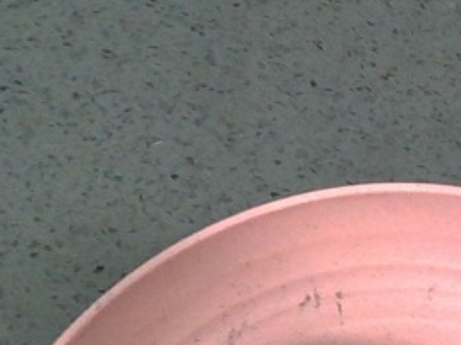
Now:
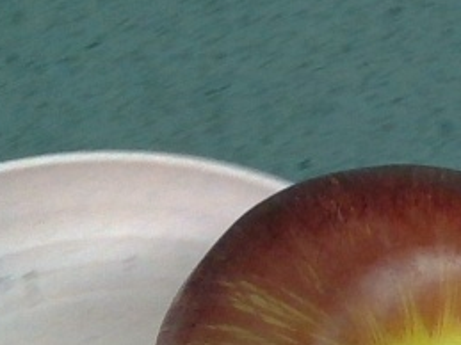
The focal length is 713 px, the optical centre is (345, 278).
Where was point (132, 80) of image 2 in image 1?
[422, 113]
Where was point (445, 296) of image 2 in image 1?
moved
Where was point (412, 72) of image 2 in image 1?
out of view
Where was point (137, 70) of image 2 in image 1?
[427, 103]
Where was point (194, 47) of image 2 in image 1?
out of view
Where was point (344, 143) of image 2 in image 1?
out of view
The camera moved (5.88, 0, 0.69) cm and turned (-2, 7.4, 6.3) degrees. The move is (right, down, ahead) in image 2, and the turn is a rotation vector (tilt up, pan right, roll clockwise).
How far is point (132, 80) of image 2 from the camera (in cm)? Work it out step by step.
Same point in image 1: (422, 113)
Lens distortion: small
Without the rotation = (422, 113) rotated by (2, -7.4, -6.3) degrees = (310, 85)
Disparity in x = 310 - 132 = 178 px
Pixels from centre = 310 - 345 = -35 px
Depth = (focal length · move right - pixels from centre · move ahead) / disparity = (713 · 5.88 - (-35) · 0.69) / 178 = (4192.44 - (-24.15)) / 178 = 4216.59 / 178 = 23.7 cm
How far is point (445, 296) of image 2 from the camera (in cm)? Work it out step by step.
Same point in image 1: it moved, so can't triangulate
Estimated depth ≈ 9.0 cm
